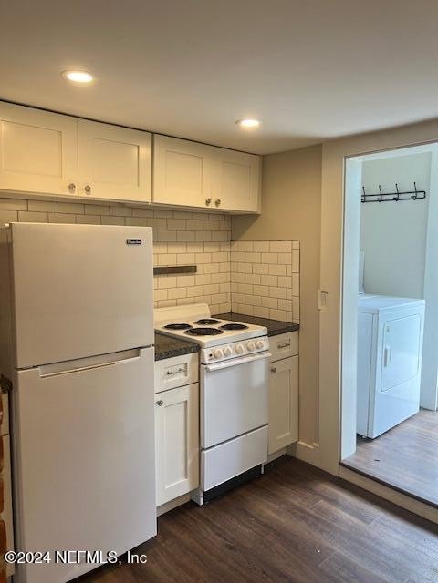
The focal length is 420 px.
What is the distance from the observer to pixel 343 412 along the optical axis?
8.89 ft

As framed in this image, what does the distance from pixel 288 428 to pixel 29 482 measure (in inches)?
68.5

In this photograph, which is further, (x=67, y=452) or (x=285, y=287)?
(x=285, y=287)

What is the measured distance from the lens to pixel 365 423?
9.98 ft

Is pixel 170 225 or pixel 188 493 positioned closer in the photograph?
pixel 188 493

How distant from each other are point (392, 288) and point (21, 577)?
3.38 meters

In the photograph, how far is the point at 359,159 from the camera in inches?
102

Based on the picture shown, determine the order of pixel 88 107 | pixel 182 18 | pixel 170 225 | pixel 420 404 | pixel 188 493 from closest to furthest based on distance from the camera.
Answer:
pixel 182 18, pixel 88 107, pixel 188 493, pixel 170 225, pixel 420 404

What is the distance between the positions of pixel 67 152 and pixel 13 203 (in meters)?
0.42

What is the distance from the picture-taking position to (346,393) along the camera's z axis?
272cm

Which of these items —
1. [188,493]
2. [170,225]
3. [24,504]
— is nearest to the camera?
[24,504]

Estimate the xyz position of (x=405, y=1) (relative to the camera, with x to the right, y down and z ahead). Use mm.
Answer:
(508, -791, 1135)

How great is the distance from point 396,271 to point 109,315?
2834mm

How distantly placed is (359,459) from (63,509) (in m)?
1.86

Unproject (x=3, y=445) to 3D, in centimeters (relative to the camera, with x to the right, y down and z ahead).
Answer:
(-85, 61, 165)

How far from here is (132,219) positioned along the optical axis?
2699mm

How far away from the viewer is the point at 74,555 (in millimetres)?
1810

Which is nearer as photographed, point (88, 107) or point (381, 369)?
point (88, 107)

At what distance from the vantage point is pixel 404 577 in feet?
6.18

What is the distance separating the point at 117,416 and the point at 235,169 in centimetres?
182

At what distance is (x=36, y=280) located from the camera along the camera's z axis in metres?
1.64

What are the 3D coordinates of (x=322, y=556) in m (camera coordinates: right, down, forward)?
(0.50, 1.28, 2.02)

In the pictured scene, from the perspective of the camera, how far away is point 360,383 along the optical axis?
3.06 m
